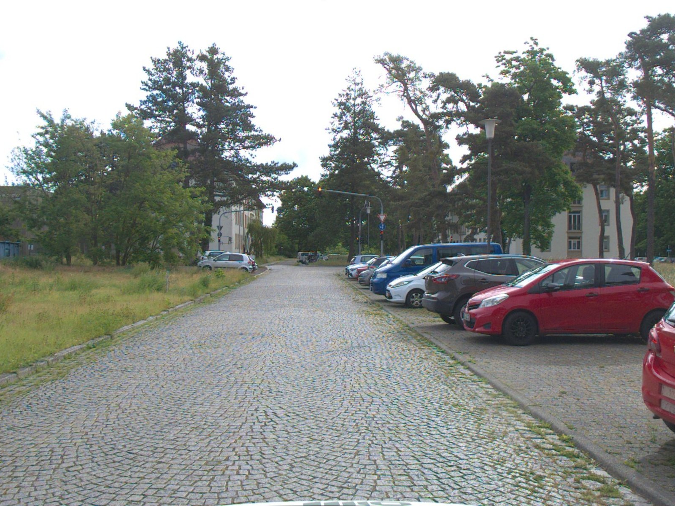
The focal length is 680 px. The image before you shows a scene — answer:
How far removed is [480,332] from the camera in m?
12.6

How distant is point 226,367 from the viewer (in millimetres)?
9256

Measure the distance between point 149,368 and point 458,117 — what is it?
133ft

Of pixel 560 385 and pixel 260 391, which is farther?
pixel 560 385

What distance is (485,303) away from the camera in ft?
41.7

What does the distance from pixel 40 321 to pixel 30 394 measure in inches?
262

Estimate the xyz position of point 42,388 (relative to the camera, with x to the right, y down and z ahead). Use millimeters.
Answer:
(-3546, 1561, 8123)

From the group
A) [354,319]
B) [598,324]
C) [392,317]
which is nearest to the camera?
[598,324]

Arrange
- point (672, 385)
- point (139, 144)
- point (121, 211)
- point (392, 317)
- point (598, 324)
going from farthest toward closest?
1. point (139, 144)
2. point (121, 211)
3. point (392, 317)
4. point (598, 324)
5. point (672, 385)

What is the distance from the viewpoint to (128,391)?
302 inches

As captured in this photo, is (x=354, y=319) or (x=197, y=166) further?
(x=197, y=166)

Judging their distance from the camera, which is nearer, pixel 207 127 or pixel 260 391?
pixel 260 391

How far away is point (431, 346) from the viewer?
484 inches

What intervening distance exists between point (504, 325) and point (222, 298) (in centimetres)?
1411

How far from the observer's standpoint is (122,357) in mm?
10297

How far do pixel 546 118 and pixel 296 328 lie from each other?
51297 millimetres

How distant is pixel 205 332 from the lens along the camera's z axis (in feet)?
43.9

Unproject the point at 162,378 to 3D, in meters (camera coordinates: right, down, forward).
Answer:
(-2.23, 1.51, 8.62)

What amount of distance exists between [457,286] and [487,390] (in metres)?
6.66

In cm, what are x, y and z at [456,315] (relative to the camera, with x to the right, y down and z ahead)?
(262, 132, 1507)

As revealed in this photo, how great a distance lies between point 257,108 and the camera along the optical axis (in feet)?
233

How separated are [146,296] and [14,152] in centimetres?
2863

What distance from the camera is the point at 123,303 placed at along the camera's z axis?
1921cm
